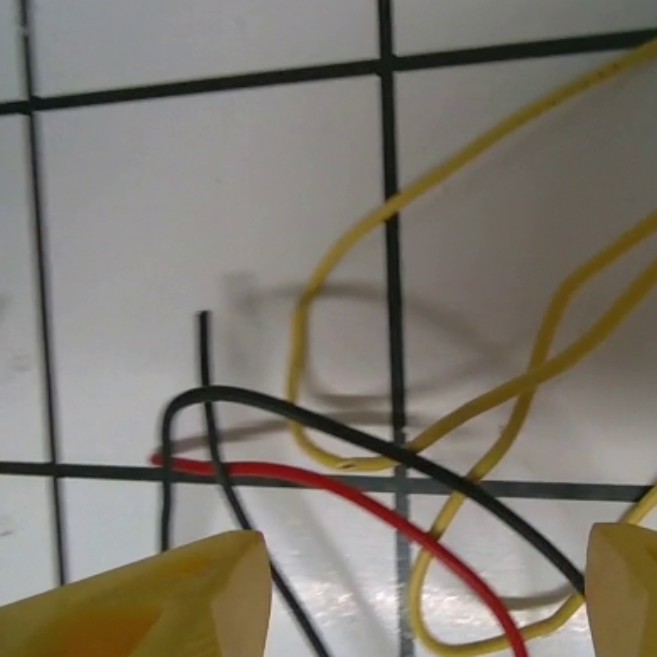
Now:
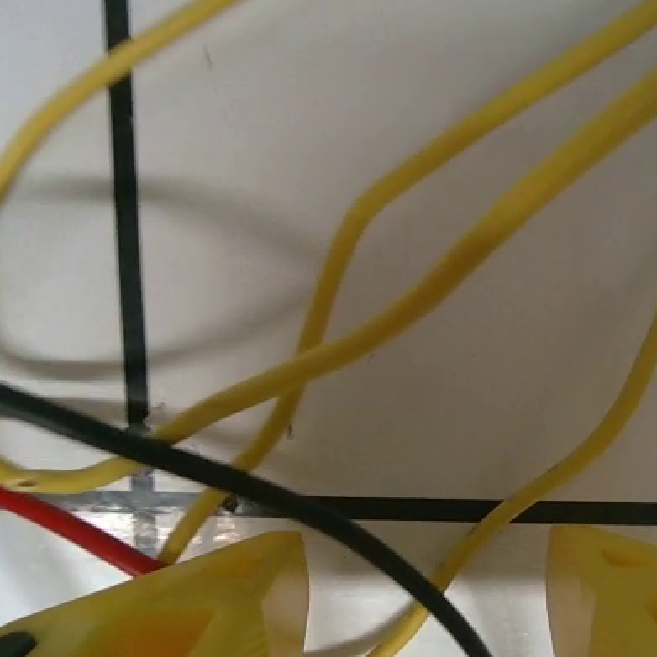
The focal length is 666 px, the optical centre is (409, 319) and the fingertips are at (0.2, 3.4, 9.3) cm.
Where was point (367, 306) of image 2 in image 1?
[563, 344]
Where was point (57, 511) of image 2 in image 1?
[351, 489]
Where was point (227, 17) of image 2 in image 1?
[459, 174]
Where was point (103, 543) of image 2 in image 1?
[379, 511]
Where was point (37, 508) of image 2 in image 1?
[342, 484]
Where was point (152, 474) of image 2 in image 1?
[405, 466]
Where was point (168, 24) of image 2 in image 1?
[422, 181]
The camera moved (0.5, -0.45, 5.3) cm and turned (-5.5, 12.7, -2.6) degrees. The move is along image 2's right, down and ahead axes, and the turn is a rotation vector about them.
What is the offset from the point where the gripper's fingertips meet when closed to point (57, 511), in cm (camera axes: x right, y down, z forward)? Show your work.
In image 1: (351, 489)
Lens distortion: small
With the camera's turn undone = (351, 489) rotated by (5.5, -12.7, 2.6) degrees = (193, 422)
Shift in x = 193 - 57 = 136 px
Pixels from centre = 193 - 409 = -216 px
Depth = (focal length * move right - pixels from centre * move ahead) / shift = (666 * 0.5 - (-216) * 5.3) / 136 = (333 - (-1144.8)) / 136 = 1477.8 / 136 = 10.9 cm
Right of the camera = (x - centre x) * depth / focal length = (57 - 409) * 10.9 / 666 = -5.8 cm
Down from the camera = (y - centre y) * depth / focal length = (511 - 319) * 10.9 / 666 = 3.1 cm
From the fingertips = (right, down, depth) - fingertips = (-5.8, 3.1, 10.9) - (0.2, 3.4, 9.3) = (-6.0, -0.3, 1.6) cm
Would the fingertips close on that exact spot? no
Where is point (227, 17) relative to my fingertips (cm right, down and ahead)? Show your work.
In image 1: (459, 174)
Lens distortion: small
With the camera's turn undone = (459, 174) rotated by (5.5, -12.7, 2.6) degrees = (318, 103)
Shift in x = 318 - 227 = 91 px
Pixels from centre = 318 - 409 = -91 px
Depth = (focal length * move right - pixels from centre * move ahead) / shift = (666 * 0.5 - (-91) * 5.3) / 91 = (333 - (-482.3)) / 91 = 815.3 / 91 = 9.0 cm
Right of the camera = (x - centre x) * depth / focal length = (227 - 409) * 9.0 / 666 = -2.5 cm
Down from the camera = (y - centre y) * depth / focal length = (17 - 319) * 9.0 / 666 = -4.1 cm
From the fingertips = (right, down, depth) - fingertips = (-2.5, -4.1, 9.0) - (0.2, 3.4, 9.3) = (-2.7, -7.5, -0.3) cm
Would the fingertips close on that exact spot? no
